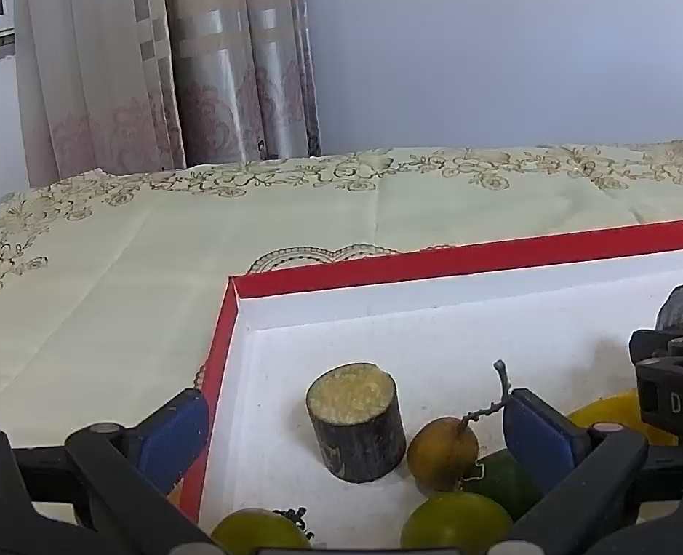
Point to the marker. not in the image
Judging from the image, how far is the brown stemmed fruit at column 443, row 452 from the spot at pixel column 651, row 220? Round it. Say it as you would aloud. twelve inches
